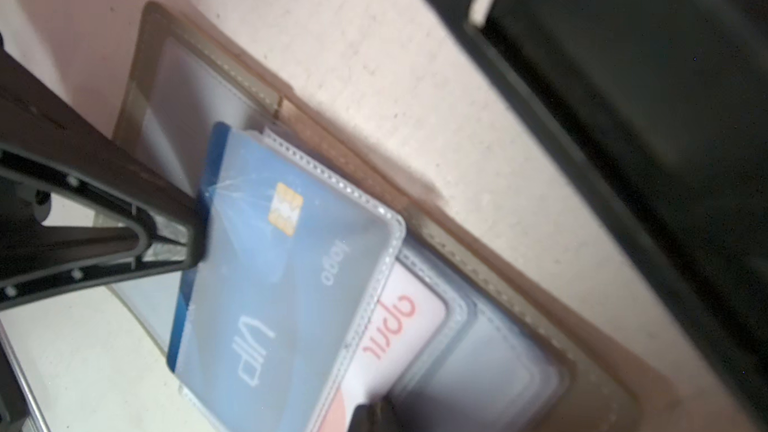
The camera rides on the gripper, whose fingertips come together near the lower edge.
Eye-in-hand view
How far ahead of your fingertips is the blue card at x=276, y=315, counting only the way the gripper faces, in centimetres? about 1.8 cm
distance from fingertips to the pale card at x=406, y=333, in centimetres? about 2.5 cm
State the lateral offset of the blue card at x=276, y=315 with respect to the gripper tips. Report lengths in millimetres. 26 mm left
